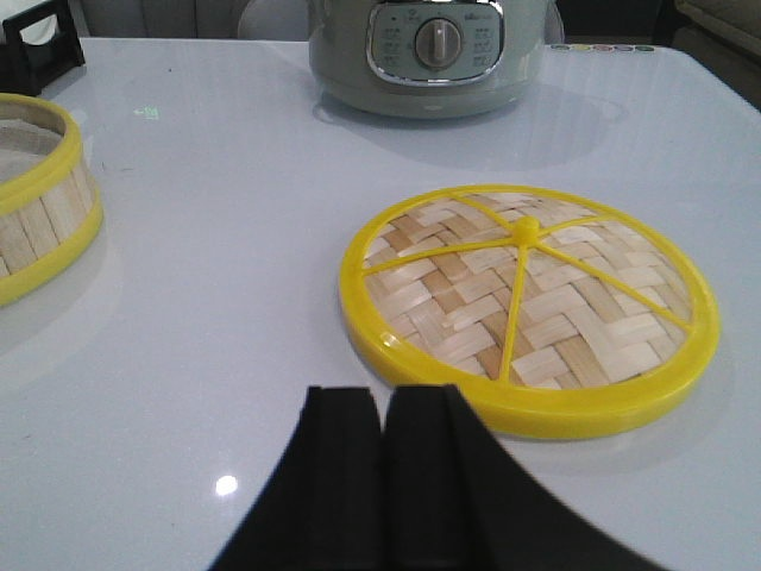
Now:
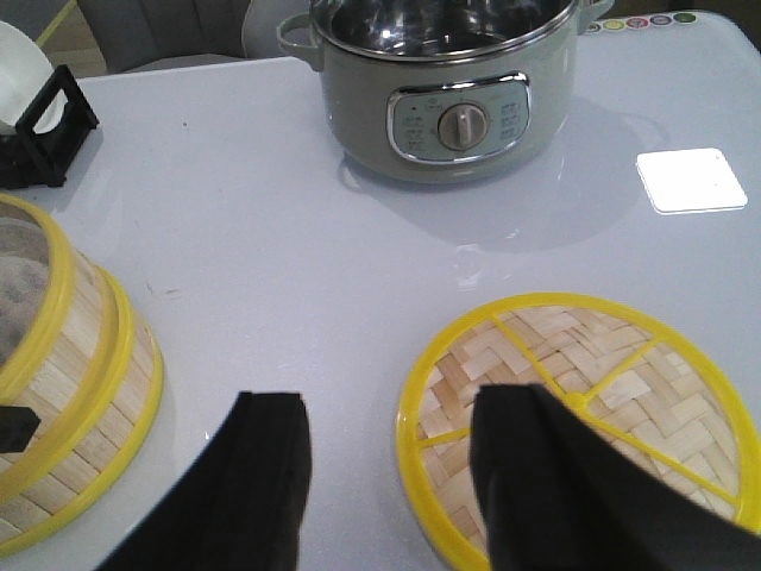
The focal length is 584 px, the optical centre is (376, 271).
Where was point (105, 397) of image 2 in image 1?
[34, 188]
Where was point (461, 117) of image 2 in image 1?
[438, 31]
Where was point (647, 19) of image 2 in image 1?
[611, 46]
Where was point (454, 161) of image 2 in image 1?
[428, 82]
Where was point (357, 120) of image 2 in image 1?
[338, 41]
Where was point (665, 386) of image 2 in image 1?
[618, 241]
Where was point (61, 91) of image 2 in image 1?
[54, 16]
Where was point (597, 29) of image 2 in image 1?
[566, 48]
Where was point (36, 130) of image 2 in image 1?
[24, 37]
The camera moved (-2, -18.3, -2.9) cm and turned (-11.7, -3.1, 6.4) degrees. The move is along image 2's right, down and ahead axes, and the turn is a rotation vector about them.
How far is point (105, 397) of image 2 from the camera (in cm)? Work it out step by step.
Match in image 1: (34, 188)
Lens distortion: small
With the camera's turn undone = (34, 188) rotated by (11.7, 3.1, -6.4) degrees = (48, 104)
Shift in y = 104 - 397 = -293 px
Pixels from centre = 104 - 271 = -167 px
Depth = (focal length * move down - pixels from centre * move ahead) / shift = (584 * (-18.3) - (-167) * (-2.9)) / (-293) = (-10687.2 - 484.3) / (-293) = -11171.5 / (-293) = 38.1 cm
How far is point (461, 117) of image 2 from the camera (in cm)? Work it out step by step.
Match in image 1: (438, 31)
Lens distortion: small
With the camera's turn undone = (438, 31) rotated by (11.7, 3.1, -6.4) degrees = (442, -134)
Shift in y = -134 - 117 = -251 px
Pixels from centre = -134 - 271 = -405 px
Depth = (focal length * move down - pixels from centre * move ahead) / shift = (584 * (-18.3) - (-405) * (-2.9)) / (-251) = (-10687.2 - 1174.5) / (-251) = -11861.7 / (-251) = 47.3 cm
